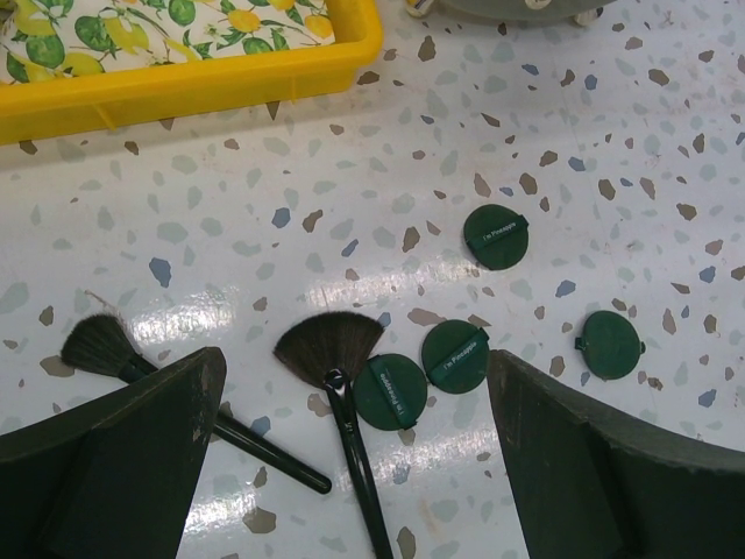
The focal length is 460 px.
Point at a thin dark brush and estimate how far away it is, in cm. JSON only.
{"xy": [97, 346], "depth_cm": 27.8}
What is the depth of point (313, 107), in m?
0.345
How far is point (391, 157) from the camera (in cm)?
34.9
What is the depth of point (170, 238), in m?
0.310
